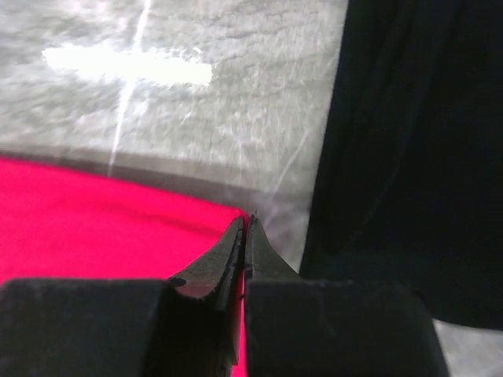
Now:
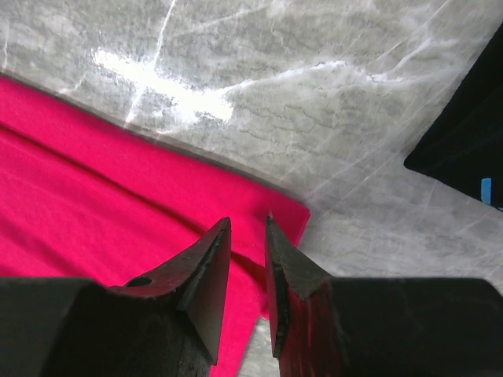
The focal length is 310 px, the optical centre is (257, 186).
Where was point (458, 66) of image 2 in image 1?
[301, 218]
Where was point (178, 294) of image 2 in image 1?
on the gripper
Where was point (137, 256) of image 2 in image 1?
out of view
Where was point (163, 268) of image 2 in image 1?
on the gripper
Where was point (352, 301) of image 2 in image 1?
on the gripper
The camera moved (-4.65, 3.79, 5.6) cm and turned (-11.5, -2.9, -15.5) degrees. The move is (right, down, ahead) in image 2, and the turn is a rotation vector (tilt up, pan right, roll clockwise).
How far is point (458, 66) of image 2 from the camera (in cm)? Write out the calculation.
In image 1: (301, 218)
Lens distortion: small
With the camera's turn undone = (301, 218) rotated by (11.5, 2.9, 15.5) degrees = (315, 169)
Parallax in x = 315 - 458 = -143 px
Pixels from centre = 315 - 257 = 58 px
Depth = (focal length * move right - pixels from centre * move ahead) / parallax = (310 * (-4.65) - 58 * 5.6) / (-143) = (-1441.5 - 324.8) / (-143) = -1766.3 / (-143) = 12.4 cm
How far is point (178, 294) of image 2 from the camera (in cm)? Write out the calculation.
In image 1: it moves with the camera, so can't triangulate
Estimated depth ≈ 6.5 cm
